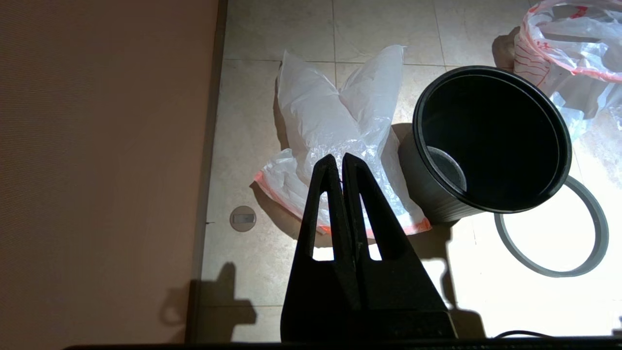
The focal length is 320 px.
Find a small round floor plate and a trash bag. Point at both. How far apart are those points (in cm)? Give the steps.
Small round floor plate: at (243, 219), depth ≈ 76.7 cm
Trash bag: at (337, 119), depth ≈ 62.3 cm
Difference across the image ≈ 30.2 cm
Depth difference = 76.7 - 62.3 = 14.4 cm
Straight-line distance = √(difference across the image² + depth difference²) = √(30.2² + 14.4²) = 33.5 cm
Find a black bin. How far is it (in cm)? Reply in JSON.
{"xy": [487, 149], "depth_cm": 70.6}
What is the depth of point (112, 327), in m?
0.38
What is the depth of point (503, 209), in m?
0.47
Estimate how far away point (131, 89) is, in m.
0.41
